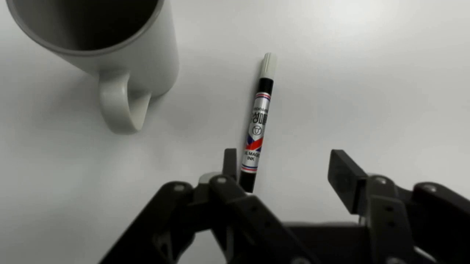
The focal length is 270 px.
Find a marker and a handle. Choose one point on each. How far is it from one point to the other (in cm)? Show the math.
Marker: pixel (258, 119), depth ≈ 26.4 cm
Handle: pixel (125, 107), depth ≈ 16.6 cm
Difference across the image ≈ 9.0 cm
Depth difference = 26.4 − 16.6 = 9.8 cm
Total distance = √(difference across the image² + depth difference²) = √(9.0² + 9.8²) = 13.3 cm
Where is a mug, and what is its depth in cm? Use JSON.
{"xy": [111, 36], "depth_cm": 24.5}
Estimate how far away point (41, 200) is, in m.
0.250
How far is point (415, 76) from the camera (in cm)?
30.0
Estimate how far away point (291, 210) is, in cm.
26.8
